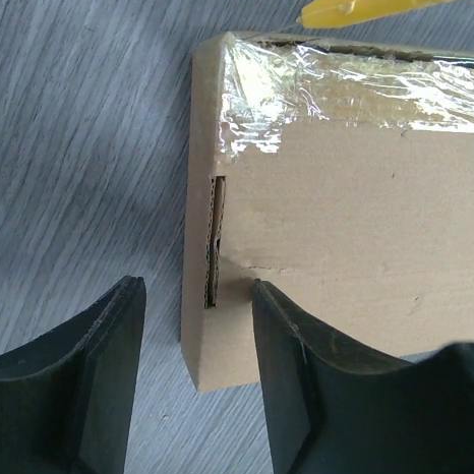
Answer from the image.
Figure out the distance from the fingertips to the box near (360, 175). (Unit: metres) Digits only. 0.073
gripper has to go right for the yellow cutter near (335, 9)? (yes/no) Yes
